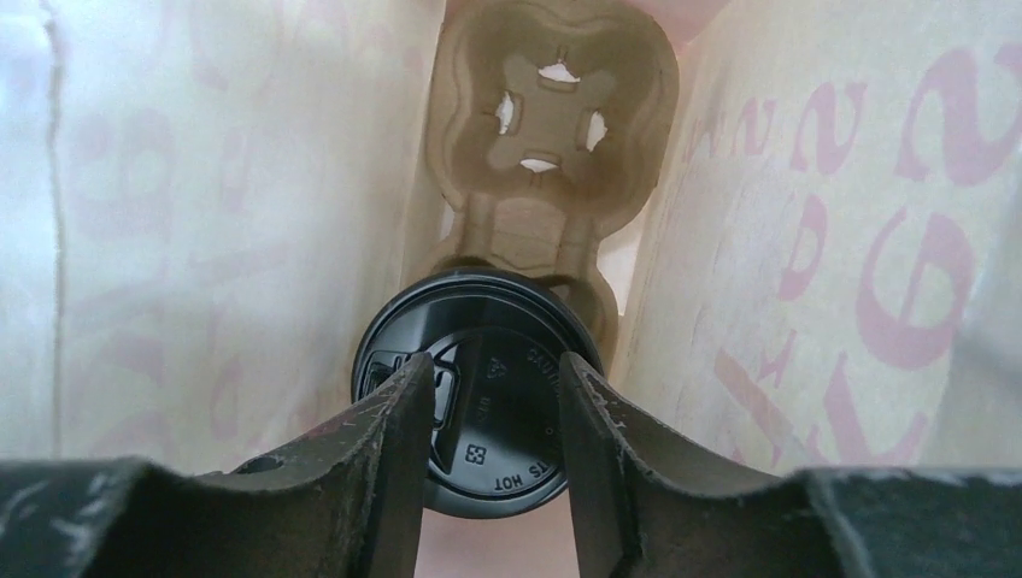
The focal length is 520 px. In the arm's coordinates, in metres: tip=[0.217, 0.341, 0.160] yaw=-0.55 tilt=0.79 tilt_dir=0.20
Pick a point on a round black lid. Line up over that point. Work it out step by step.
Round black lid: pixel (494, 328)
Going straight down, the gripper lands at: (422, 314)
Offset right in the image ~ 0.019 m
Offset up in the image ~ -0.004 m
Image right, in the arm's axes = (cos(yaw), sin(yaw)) = (cos(-0.55), sin(-0.55)) = (0.853, -0.523)
Image up, in the arm's axes = (-sin(yaw), cos(yaw)) = (0.523, 0.853)
Move = offset right * image right + offset up * image up = 0.019 * (0.853, -0.523) + (-0.004) * (0.523, 0.853) = (0.014, -0.013) m
Goal = tip + move = (0.217, 0.341) + (0.014, -0.013) = (0.231, 0.328) m
Length of the move = sqrt(0.014**2 + (-0.013)**2) = 0.019 m
Already lined up (within 0.02 m)? 0.019 < 0.02, so yes
